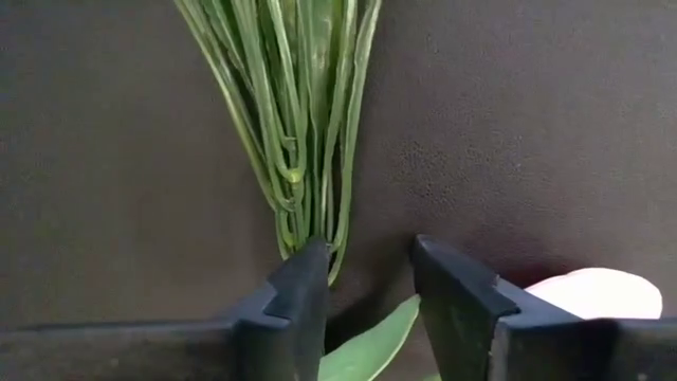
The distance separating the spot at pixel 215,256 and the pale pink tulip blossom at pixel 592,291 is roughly 0.111 m.
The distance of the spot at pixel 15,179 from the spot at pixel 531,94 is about 0.156 m.
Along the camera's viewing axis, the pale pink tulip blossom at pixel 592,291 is 0.095 m out.
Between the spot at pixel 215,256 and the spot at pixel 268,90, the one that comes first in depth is the spot at pixel 268,90.
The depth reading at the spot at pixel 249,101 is 0.092 m.
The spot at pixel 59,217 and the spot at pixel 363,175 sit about 0.098 m from each other.
